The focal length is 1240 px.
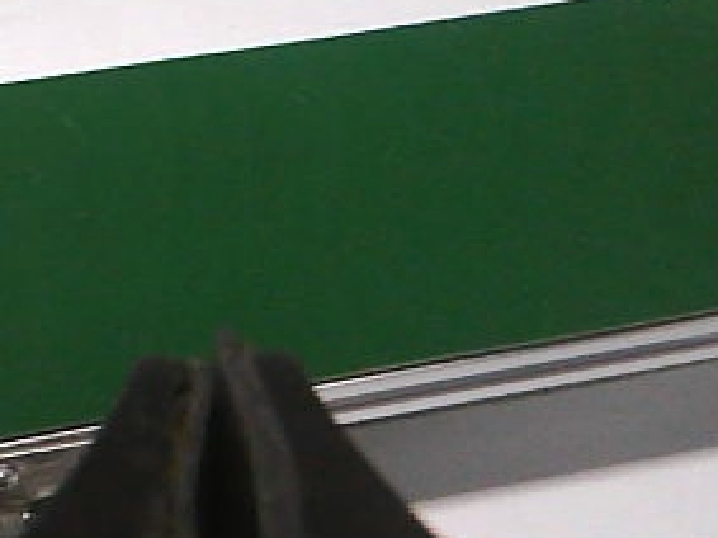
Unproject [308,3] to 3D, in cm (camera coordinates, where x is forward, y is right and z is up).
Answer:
(57.9, -2.3, 12.5)

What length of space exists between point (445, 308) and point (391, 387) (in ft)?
0.101

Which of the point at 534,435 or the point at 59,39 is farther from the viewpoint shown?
the point at 59,39

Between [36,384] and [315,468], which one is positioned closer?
[315,468]

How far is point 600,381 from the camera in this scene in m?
0.386

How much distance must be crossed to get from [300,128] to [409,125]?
3.7 centimetres

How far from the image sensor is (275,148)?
417mm

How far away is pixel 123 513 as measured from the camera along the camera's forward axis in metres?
0.087

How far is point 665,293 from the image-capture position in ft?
1.261

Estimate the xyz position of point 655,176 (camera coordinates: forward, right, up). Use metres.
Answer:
(0.417, 0.095, 0.031)

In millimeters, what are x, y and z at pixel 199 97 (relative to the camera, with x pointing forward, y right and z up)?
(431, -56, 60)

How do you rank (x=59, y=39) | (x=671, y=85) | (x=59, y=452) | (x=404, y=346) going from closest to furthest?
1. (x=59, y=452)
2. (x=404, y=346)
3. (x=671, y=85)
4. (x=59, y=39)

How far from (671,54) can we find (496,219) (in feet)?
0.357

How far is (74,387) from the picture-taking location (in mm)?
348

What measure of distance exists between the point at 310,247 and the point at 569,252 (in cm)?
7.9

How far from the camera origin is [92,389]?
13.69 inches

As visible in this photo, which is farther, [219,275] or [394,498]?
[219,275]

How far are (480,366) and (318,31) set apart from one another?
0.246m

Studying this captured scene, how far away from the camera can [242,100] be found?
1.415 ft

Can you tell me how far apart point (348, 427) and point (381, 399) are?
14mm

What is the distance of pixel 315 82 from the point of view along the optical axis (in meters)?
0.440

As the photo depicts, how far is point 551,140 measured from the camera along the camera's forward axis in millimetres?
426

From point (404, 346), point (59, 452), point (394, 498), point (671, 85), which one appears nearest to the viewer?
point (394, 498)
